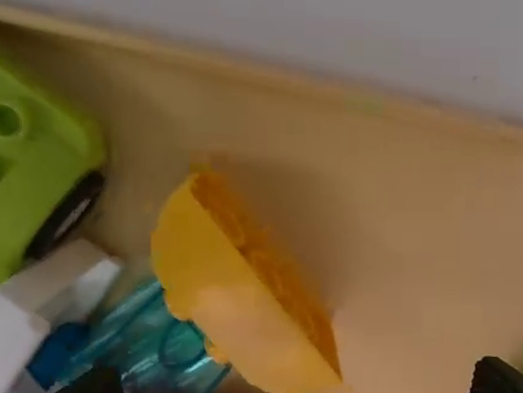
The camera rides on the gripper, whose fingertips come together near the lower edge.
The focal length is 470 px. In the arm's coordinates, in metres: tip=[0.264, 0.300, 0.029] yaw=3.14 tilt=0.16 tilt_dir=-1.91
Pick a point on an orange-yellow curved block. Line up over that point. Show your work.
Orange-yellow curved block: pixel (220, 269)
Spot straight below the gripper: (293, 327)
Offset right in the image ≈ -0.017 m
Offset up in the image ≈ 0.016 m
Image right, in the arm's axes = (cos(yaw), sin(yaw)) = (cos(3.14), sin(3.14)) = (-1.000, 0.002)
Image up, in the arm's axes = (-sin(yaw), cos(yaw)) = (-0.002, -1.000)
Move = offset right · image right + offset up · image up = -0.017 · (-1.000, 0.002) + 0.016 · (-0.002, -1.000) = (0.017, -0.016) m
Goal = tip + move = (0.264, 0.300) + (0.017, -0.016) = (0.281, 0.284) m
Length of the move = √(0.017² + (-0.016)²) = 0.023 m
Already lined up (within 0.02 m)? 0.023 ≥ 0.02, so no
